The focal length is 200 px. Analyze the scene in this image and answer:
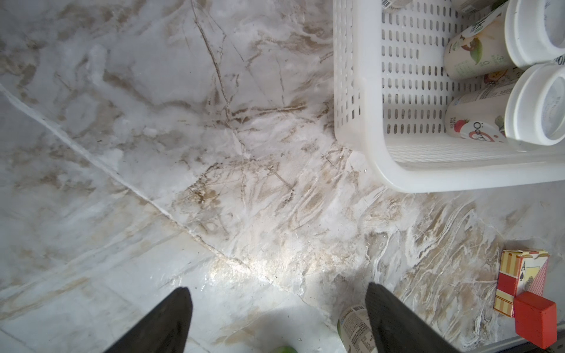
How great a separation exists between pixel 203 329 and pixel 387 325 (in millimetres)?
197

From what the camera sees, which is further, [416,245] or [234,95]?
[416,245]

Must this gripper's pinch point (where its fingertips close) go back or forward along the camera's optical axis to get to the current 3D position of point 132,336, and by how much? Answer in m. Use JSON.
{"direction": "back", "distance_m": 0.031}

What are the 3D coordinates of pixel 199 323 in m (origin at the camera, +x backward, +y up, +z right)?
(-0.202, -0.135, -0.082)

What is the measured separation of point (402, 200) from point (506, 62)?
155 millimetres

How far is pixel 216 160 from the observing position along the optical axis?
0.628 feet

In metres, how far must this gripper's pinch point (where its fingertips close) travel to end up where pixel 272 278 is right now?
0.13

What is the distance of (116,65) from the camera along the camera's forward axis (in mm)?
166

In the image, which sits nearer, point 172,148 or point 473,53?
point 172,148

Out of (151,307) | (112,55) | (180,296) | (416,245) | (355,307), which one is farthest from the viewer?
(416,245)

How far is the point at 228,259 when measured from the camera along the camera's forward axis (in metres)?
0.20

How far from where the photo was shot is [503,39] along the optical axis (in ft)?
0.59

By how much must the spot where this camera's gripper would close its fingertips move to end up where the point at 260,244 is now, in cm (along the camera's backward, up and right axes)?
(-11.5, -1.1, -2.0)

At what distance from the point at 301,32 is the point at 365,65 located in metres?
0.13

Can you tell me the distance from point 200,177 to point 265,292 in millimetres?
135

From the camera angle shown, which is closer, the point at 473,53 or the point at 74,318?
the point at 74,318

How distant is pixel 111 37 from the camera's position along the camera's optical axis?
163 millimetres

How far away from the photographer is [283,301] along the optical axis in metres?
0.22

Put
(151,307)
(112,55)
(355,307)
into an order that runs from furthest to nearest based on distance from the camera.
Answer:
(355,307) → (151,307) → (112,55)

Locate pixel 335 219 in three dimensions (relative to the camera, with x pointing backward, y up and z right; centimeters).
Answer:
(-22.9, -4.0, 6.5)

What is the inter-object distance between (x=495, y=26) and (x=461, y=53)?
32mm

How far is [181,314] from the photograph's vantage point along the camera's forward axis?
8.6 centimetres

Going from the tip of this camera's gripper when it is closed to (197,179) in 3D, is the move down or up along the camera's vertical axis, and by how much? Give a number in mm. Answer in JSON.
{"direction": "up", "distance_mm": 53}

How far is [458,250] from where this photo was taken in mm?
282

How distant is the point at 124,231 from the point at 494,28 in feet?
1.25

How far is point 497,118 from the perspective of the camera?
0.19 meters

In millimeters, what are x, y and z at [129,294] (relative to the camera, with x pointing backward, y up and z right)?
(-184, -97, -140)
